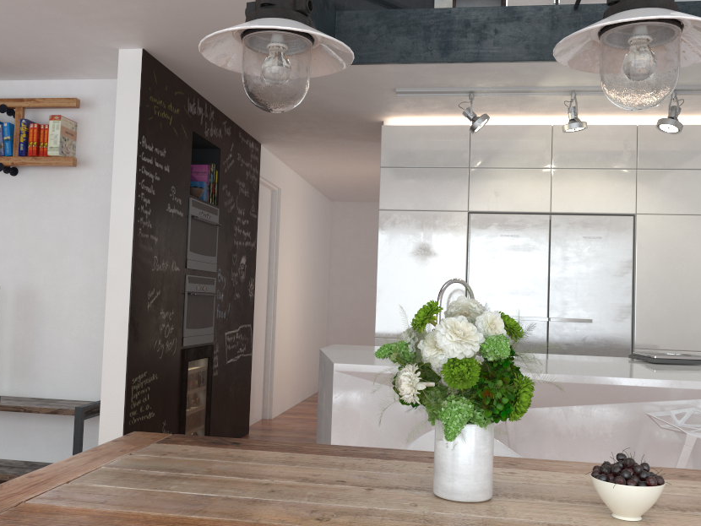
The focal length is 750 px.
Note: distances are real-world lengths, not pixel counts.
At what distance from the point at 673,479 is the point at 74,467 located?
4.89 ft

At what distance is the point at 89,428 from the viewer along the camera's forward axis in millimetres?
4598

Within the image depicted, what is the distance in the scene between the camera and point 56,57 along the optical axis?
4314mm

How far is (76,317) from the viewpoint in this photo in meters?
4.65

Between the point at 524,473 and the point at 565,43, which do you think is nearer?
the point at 565,43

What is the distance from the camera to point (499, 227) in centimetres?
527

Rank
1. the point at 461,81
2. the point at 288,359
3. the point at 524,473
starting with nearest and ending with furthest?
the point at 524,473, the point at 461,81, the point at 288,359

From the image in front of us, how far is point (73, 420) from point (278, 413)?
3.06 m

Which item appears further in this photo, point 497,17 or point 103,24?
point 497,17

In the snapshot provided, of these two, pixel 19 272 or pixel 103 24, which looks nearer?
pixel 103 24

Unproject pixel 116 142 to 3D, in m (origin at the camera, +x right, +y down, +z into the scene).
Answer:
(-1.29, -0.66, 4.10)

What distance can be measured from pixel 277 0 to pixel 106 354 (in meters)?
2.78

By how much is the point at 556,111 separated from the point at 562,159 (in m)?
0.34

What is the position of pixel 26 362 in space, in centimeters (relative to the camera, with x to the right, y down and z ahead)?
(-204, 63, 468)

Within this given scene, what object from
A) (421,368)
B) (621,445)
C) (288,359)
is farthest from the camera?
(288,359)

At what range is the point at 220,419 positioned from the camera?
18.4ft

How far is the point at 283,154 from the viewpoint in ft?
23.0

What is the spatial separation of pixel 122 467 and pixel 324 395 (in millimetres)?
1934

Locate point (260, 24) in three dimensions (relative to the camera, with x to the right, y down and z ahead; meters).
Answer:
(-0.20, -0.52, 1.63)

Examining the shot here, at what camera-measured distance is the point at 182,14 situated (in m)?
3.59

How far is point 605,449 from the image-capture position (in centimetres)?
331

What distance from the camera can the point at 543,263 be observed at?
17.1 ft

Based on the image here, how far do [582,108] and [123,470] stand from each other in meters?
4.17
